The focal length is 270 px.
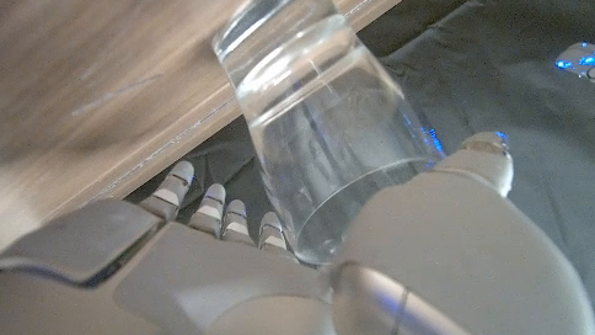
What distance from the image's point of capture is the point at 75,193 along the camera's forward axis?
22.0 centimetres

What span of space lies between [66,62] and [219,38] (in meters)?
0.057

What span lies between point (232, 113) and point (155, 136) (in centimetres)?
22.8

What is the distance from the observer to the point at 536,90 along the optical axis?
575mm

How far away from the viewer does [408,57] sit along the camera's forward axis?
554 millimetres

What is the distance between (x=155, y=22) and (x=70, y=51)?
0.97 inches

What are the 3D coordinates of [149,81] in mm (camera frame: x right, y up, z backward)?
(-66, 35, -117)

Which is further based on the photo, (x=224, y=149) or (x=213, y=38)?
(x=224, y=149)

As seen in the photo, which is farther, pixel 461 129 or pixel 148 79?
pixel 461 129

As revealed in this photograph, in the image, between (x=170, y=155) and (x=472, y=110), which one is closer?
(x=170, y=155)

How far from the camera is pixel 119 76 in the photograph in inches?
3.74

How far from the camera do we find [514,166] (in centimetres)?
59.8

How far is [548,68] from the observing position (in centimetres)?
57.0

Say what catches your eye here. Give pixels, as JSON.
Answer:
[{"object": "glass cup", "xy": [325, 134]}]

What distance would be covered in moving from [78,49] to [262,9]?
0.204ft

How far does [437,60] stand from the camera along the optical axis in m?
0.558

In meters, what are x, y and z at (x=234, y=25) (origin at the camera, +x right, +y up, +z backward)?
(-0.025, 0.051, -0.108)

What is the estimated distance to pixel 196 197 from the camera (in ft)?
1.876
